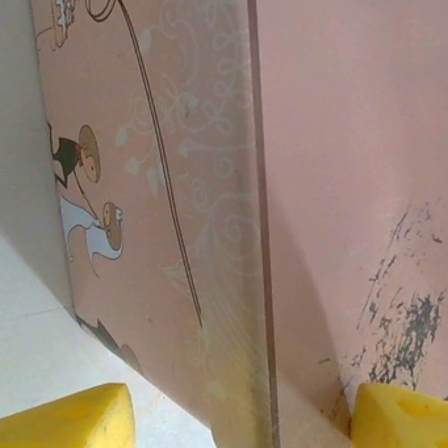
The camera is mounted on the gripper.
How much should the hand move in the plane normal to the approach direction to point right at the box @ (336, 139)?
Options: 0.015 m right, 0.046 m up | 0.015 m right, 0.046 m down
0.015 m right, 0.046 m up
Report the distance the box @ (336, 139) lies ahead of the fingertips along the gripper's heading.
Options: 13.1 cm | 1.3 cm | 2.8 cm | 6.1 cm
1.3 cm
